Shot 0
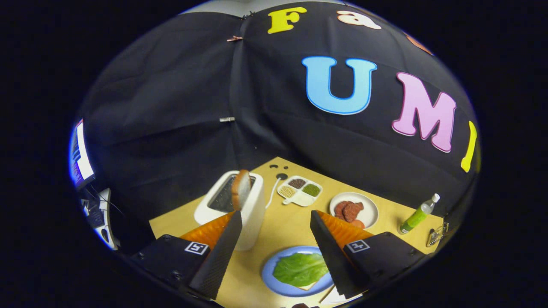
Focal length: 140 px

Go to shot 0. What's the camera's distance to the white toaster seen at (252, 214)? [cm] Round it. 29 cm
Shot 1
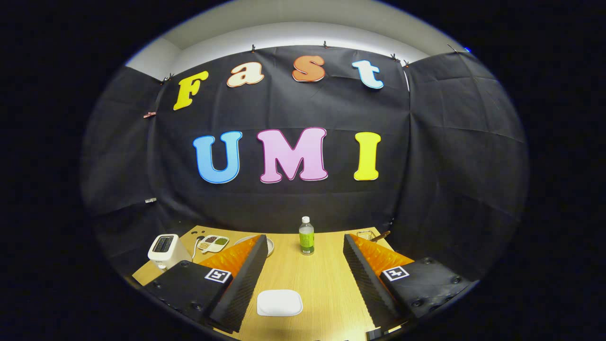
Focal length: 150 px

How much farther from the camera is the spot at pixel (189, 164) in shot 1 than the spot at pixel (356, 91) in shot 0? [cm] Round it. 33 cm
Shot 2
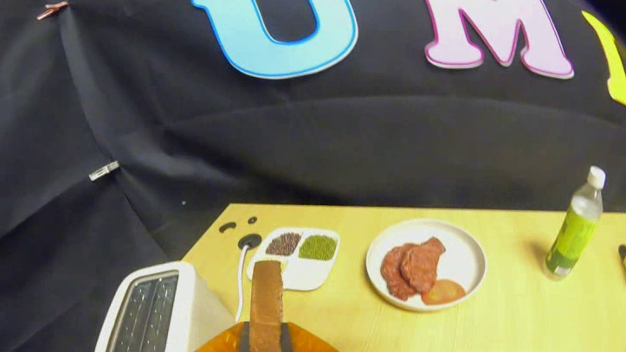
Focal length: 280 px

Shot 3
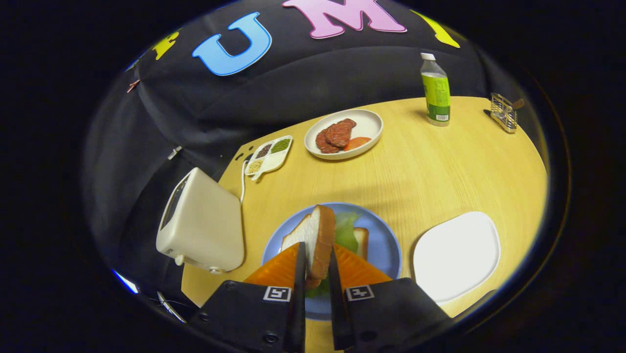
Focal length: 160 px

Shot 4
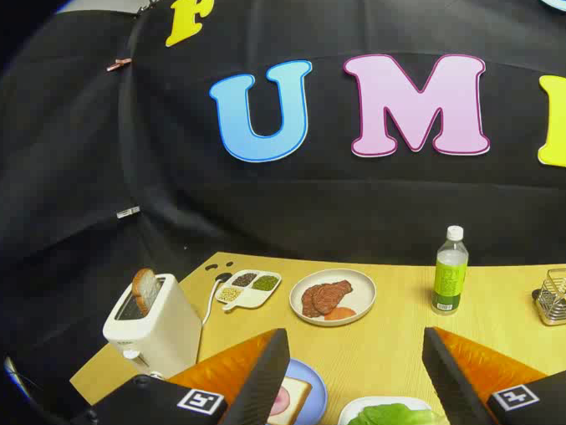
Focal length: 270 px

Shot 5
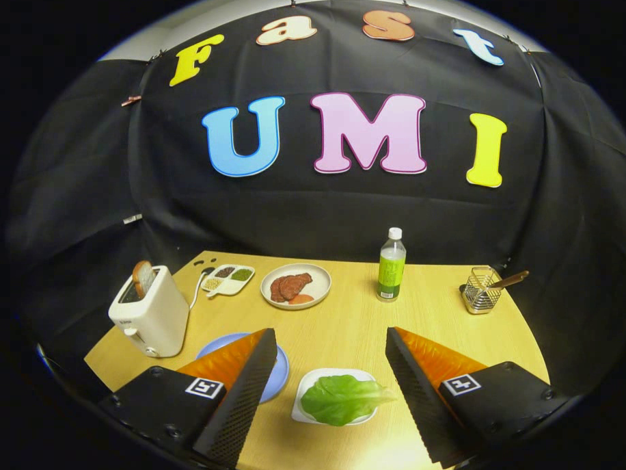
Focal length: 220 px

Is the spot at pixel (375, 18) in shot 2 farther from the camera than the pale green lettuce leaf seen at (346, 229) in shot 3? yes
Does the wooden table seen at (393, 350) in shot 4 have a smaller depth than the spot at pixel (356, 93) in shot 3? yes
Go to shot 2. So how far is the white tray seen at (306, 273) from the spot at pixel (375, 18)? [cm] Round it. 55 cm
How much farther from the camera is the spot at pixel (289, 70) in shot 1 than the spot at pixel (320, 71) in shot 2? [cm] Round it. 17 cm
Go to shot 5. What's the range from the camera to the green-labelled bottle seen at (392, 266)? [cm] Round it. 48 cm
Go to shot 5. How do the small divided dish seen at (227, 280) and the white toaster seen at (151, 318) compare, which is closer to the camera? the white toaster
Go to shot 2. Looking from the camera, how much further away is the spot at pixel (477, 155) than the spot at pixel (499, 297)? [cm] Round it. 20 cm
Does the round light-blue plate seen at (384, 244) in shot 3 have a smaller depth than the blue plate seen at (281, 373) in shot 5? yes
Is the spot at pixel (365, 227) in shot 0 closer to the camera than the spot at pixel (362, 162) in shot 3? no
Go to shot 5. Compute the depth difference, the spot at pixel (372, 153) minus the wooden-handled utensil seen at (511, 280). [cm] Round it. 29 cm
